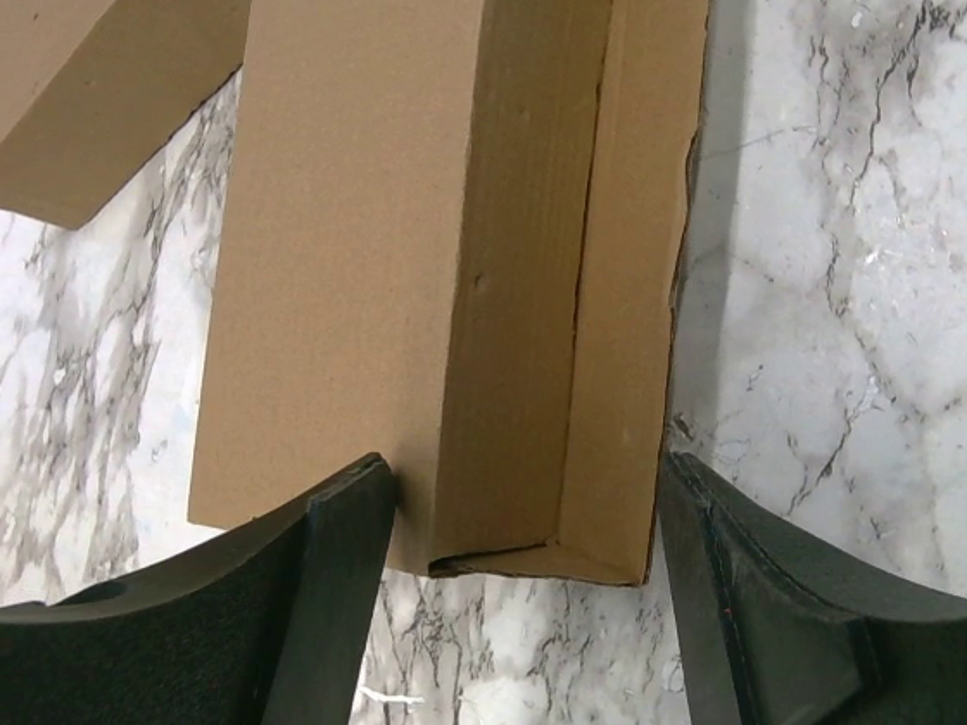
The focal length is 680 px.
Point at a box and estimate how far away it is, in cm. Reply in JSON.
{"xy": [458, 197], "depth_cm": 15.0}
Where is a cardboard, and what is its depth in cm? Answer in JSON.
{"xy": [116, 47], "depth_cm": 26.8}
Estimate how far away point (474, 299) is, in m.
0.15
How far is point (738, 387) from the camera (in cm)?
16.9
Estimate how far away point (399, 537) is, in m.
0.15
